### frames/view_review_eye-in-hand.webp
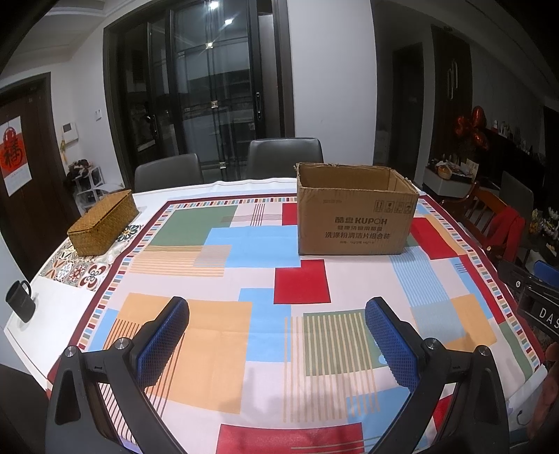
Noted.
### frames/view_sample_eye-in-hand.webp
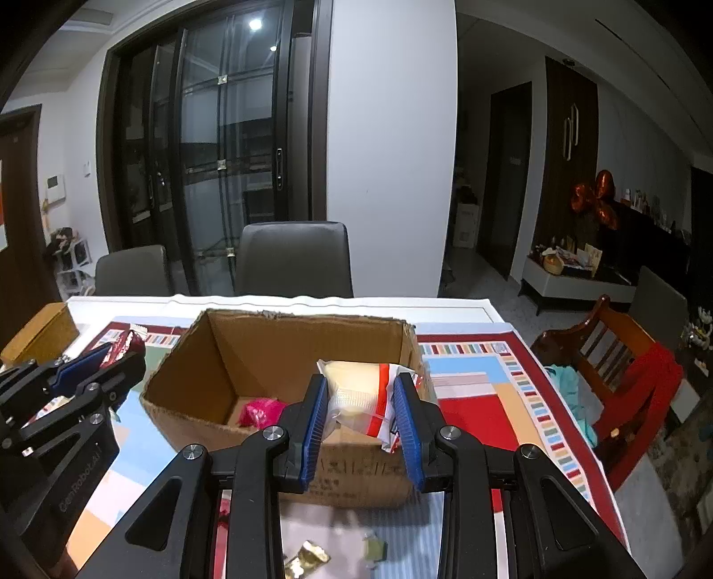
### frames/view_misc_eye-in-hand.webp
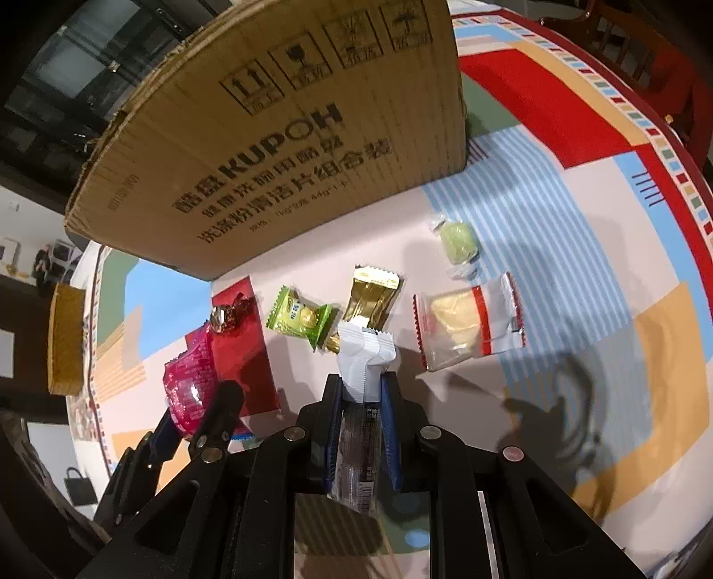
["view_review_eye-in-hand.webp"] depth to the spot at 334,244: 41.4 centimeters
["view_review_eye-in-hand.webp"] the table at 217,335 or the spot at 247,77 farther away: the spot at 247,77
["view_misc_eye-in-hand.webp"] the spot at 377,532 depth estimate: 13.8 centimeters
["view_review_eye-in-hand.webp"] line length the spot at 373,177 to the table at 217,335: 46.5 centimeters
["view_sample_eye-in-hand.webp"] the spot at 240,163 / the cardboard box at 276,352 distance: 131.6 centimeters
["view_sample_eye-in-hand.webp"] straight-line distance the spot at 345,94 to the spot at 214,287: 136.1 centimeters
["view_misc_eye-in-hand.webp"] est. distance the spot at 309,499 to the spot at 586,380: 19.7 centimeters
